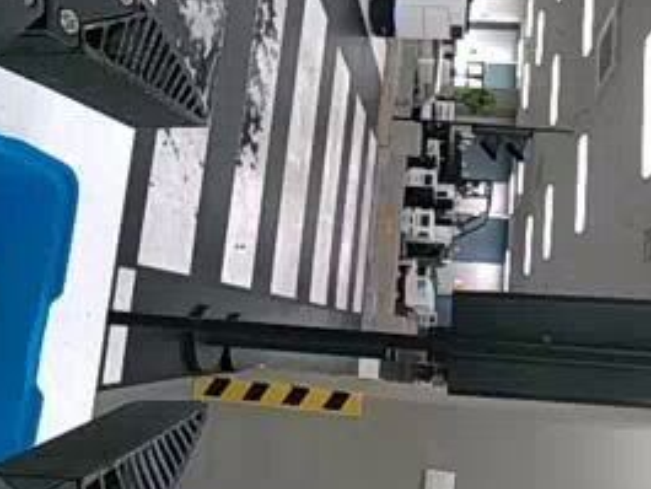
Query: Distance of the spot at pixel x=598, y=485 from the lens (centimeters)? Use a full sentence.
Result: The camera sees the spot at pixel x=598, y=485 at a depth of 206 centimeters.
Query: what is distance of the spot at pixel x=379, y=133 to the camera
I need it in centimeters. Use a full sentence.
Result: The distance from the camera to the spot at pixel x=379, y=133 is 706 centimeters.
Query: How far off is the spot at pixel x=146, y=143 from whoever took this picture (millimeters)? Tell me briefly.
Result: The depth of the spot at pixel x=146, y=143 is 2109 millimeters.
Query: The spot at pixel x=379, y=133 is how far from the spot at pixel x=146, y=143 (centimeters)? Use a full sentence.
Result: The distance of the spot at pixel x=146, y=143 from the spot at pixel x=379, y=133 is about 526 centimeters.
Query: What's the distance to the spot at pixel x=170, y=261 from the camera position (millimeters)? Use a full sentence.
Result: The distance between the lens and the spot at pixel x=170, y=261 is 2328 millimeters.
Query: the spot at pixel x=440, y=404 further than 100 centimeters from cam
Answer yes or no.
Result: Yes
